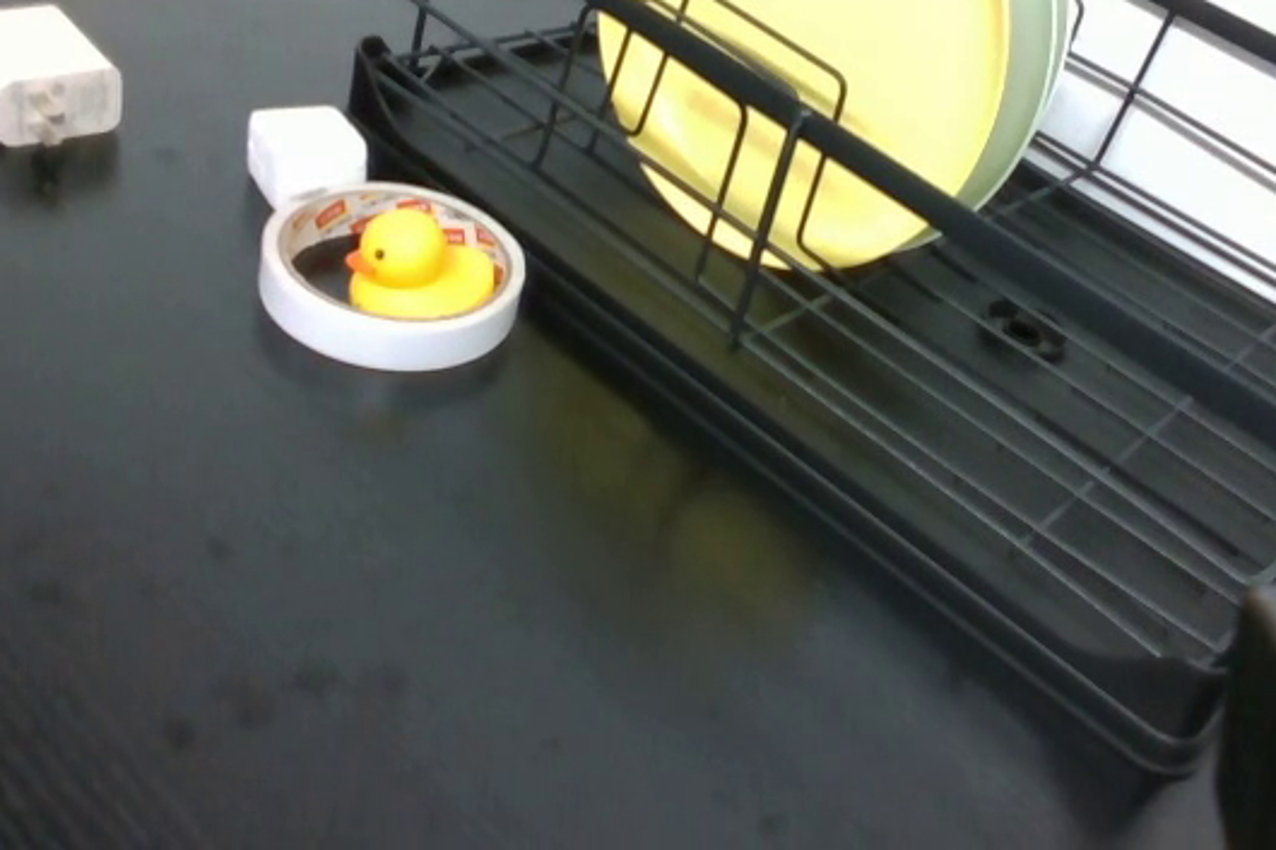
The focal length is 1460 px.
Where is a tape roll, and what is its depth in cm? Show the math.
Position in the image: (359, 338)
Edge pixels: (258, 276), (523, 276)
Span in pixels = 523 - 258 = 265 px
Physical span ≈ 9.1 cm
Distance = focal length · physical span / span in pixels = 1460 · 9.1 / 265 = 50.1 cm
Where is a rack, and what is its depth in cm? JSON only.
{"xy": [1103, 410], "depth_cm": 58.2}
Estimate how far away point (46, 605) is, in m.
0.386
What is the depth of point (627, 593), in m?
0.448
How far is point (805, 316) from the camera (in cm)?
57.5
